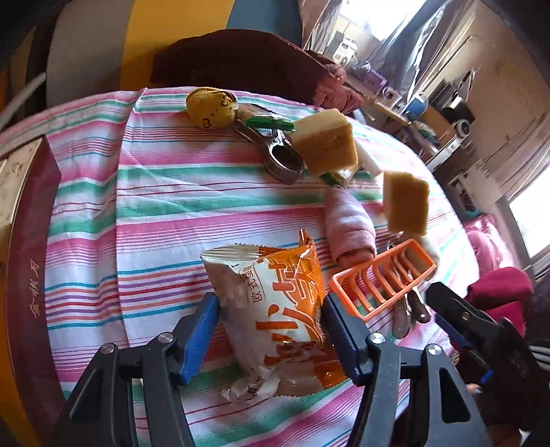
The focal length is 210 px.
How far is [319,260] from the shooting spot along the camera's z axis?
0.197 metres

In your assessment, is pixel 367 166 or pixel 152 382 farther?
pixel 367 166

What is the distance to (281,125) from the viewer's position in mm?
222

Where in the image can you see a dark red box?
[31, 241]

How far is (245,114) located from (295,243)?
160 millimetres

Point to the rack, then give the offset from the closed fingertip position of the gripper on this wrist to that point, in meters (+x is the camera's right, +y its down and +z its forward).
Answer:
(382, 277), offset (0.113, 0.003, 0.061)

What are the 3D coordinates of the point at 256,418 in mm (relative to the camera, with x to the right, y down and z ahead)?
(-10, 122, 107)

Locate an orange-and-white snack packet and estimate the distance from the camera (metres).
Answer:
[275, 309], 0.097 metres

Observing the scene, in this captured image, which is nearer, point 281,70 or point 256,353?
point 256,353

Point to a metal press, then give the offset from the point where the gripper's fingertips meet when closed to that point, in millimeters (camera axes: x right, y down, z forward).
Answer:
(275, 155), offset (6, -134, 103)

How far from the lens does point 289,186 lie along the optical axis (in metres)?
0.234

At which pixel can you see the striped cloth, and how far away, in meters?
(155, 206), 0.158 meters

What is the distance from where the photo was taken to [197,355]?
0.077 meters

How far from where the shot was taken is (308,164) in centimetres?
23.7

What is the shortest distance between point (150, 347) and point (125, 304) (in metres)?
0.069

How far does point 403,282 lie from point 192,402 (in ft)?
0.731

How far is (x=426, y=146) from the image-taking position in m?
1.234

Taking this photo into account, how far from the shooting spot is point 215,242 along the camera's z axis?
16.6cm

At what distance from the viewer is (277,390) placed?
9.7cm

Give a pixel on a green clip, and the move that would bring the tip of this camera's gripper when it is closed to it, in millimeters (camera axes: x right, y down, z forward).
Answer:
(272,124), offset (2, -167, 86)

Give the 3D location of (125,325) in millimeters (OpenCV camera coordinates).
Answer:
(-96, 56, 107)

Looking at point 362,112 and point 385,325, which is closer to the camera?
point 385,325

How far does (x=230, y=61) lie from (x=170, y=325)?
638mm
